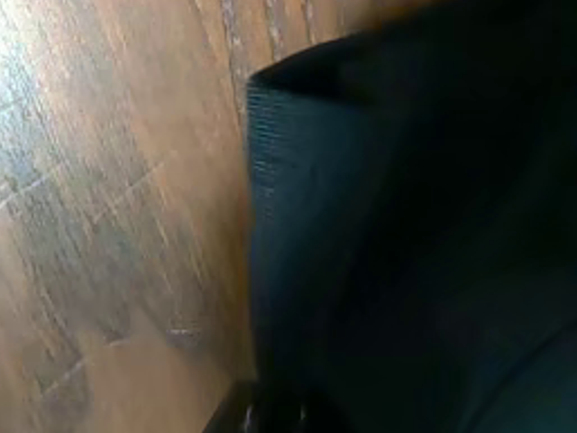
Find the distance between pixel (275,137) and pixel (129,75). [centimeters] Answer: It's about 3.0 centimetres.
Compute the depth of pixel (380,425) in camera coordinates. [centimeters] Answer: It's about 16.6 centimetres away.
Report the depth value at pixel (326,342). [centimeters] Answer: About 15.8 centimetres.
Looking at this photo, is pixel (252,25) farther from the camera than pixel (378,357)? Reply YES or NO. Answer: NO
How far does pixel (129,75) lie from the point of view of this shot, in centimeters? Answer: Pixel (129,75) sits about 13.6 centimetres away.
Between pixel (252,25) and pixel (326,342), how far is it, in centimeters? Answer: The distance is about 6.8 centimetres.
